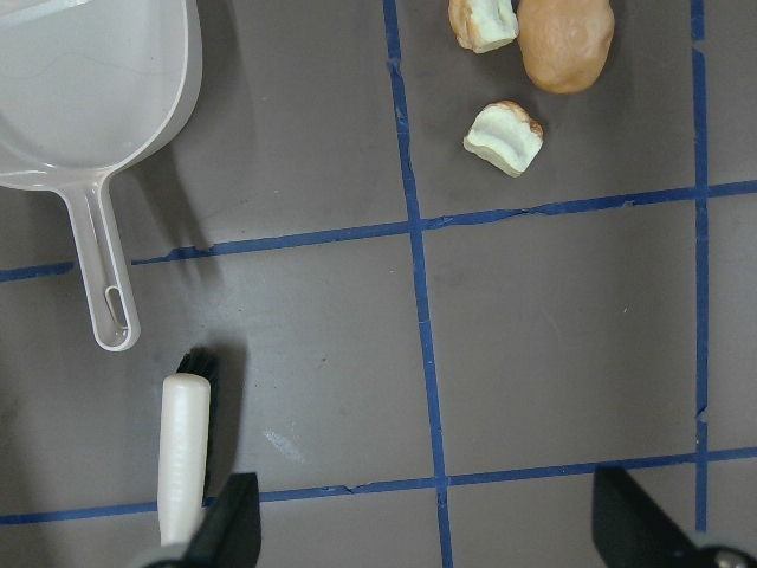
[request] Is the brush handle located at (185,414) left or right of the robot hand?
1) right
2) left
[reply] 2)
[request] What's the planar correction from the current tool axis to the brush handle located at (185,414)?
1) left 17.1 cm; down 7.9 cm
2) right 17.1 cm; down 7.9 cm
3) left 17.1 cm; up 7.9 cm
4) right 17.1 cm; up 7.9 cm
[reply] 1)
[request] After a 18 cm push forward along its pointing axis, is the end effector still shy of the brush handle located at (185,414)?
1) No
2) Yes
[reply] 2)
